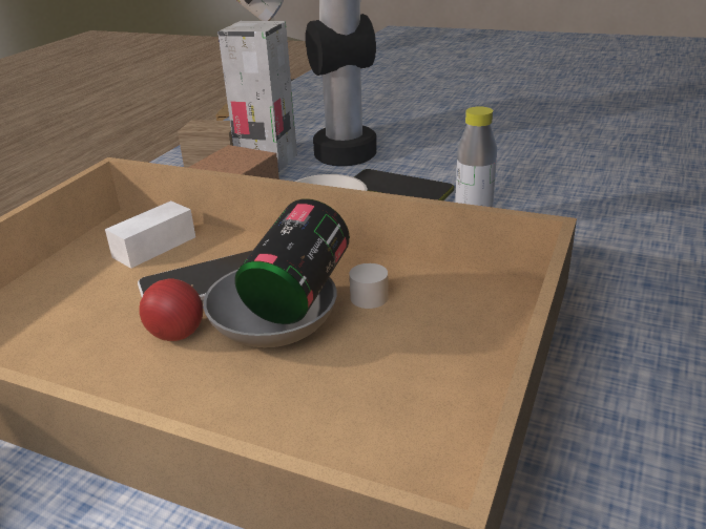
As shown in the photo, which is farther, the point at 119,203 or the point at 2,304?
the point at 119,203

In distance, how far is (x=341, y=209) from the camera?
0.784m

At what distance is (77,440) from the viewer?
507 millimetres

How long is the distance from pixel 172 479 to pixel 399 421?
185 mm

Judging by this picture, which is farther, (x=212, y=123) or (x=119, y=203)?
(x=212, y=123)

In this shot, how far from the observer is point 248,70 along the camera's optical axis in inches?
37.56

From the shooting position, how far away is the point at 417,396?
22.91 inches

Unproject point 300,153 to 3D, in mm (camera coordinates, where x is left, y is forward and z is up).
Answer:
(83, 1083, 177)

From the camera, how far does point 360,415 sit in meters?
0.564

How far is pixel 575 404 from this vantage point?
57.2 cm

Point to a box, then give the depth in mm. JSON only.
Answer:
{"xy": [260, 87], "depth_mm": 961}

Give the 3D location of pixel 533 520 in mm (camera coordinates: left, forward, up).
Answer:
(-124, 475, -176)

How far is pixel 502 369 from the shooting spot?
608 millimetres

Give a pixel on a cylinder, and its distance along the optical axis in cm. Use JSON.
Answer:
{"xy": [369, 286], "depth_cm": 68.3}

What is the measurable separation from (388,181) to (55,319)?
18.75 inches

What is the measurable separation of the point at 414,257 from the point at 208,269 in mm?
234

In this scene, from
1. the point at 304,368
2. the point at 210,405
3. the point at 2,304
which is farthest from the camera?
the point at 2,304

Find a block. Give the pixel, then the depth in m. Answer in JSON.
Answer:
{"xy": [150, 233], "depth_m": 0.793}

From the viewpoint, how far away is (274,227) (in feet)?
2.100

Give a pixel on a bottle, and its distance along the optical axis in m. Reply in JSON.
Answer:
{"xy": [476, 160], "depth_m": 0.786}

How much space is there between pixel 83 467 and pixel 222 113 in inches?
75.35
